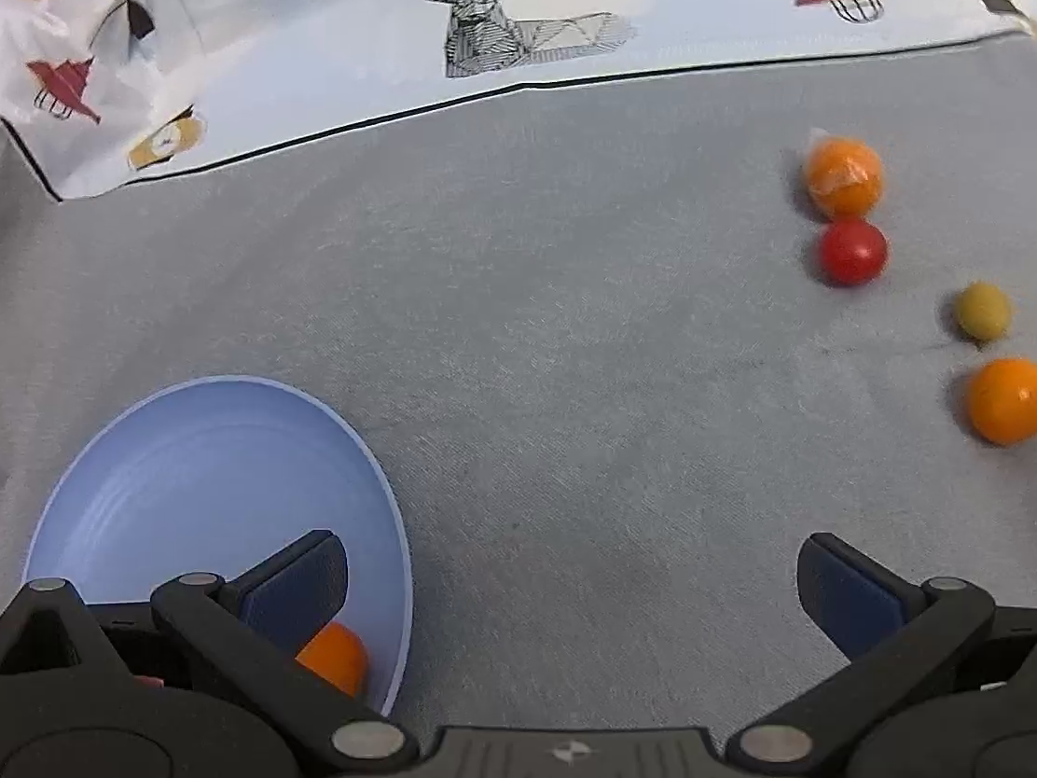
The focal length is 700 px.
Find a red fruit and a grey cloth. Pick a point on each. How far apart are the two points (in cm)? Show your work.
Red fruit: at (853, 250), depth ~ 28.0 cm
Grey cloth: at (594, 359), depth ~ 28.9 cm
Difference in the image plane ~ 12.1 cm
Depth difference = 28.9 - 28.0 = 0.9 cm
Distance = sqrt(difference in the image plane**2 + depth difference**2) = sqrt(12.1**2 + 0.9**2) = 12.1 cm
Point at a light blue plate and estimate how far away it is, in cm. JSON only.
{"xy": [211, 473], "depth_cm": 27.0}
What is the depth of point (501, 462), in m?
0.271
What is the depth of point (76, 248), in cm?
36.2
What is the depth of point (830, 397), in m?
0.265
